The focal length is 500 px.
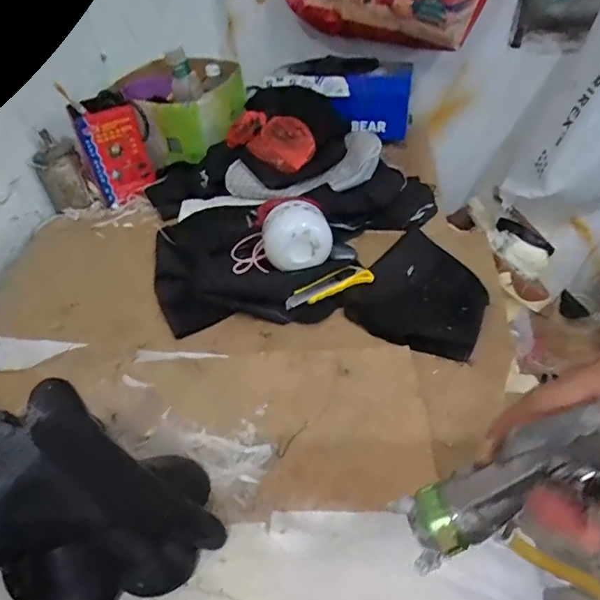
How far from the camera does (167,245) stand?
871 mm

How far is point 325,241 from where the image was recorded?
791mm

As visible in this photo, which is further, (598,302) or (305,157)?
(598,302)

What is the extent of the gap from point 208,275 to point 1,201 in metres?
0.46

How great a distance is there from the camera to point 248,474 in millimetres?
616

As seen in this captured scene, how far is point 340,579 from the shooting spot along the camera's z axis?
53.8 cm

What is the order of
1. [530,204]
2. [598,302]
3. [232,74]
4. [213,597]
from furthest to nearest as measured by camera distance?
[598,302] > [530,204] > [232,74] > [213,597]

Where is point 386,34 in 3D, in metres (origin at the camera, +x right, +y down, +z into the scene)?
(0.186, -0.568, 1.074)

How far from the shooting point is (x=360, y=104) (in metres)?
1.14

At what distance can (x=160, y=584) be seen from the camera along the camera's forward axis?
52.4 cm

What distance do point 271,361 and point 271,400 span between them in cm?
5.9

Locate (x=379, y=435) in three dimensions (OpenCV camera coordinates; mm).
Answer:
(100, 169, 631)

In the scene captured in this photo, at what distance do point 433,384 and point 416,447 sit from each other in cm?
9.7

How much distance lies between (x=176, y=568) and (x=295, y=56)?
3.705 feet

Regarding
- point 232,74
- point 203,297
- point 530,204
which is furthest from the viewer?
point 530,204

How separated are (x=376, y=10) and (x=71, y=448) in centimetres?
99.4

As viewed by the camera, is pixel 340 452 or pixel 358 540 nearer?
pixel 358 540

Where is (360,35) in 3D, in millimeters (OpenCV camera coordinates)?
(135, -591, 1120)

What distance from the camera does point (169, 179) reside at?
1035 mm

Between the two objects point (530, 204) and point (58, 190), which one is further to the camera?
point (530, 204)

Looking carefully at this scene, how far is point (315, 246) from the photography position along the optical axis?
30.54 inches

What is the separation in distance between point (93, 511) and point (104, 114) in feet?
2.38

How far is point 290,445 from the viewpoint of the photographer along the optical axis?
24.97 inches
